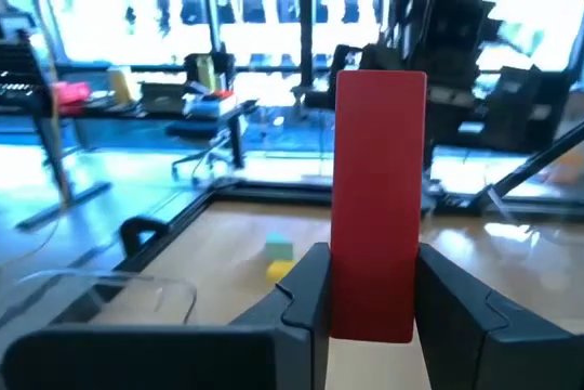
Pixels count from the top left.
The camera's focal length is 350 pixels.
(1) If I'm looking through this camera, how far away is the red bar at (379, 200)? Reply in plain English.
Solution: The camera sees the red bar at (379, 200) at a depth of 9.4 cm.
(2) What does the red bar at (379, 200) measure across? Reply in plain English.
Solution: Measured across, the red bar at (379, 200) comes to 2.3 cm.
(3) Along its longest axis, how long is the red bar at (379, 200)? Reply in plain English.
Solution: At its longest, the red bar at (379, 200) measures roughly 7.2 cm.
